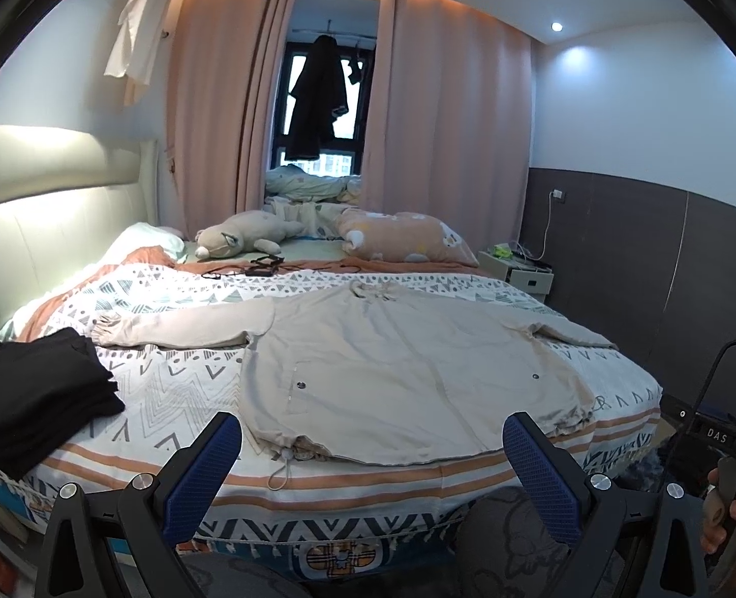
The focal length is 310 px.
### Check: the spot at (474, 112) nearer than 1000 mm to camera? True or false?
False.

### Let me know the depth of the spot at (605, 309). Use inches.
57.4

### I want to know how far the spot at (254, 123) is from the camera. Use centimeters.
154.5

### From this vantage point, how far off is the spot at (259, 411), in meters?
0.382

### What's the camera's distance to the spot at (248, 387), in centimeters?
43.0

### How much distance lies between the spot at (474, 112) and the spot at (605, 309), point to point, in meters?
1.542

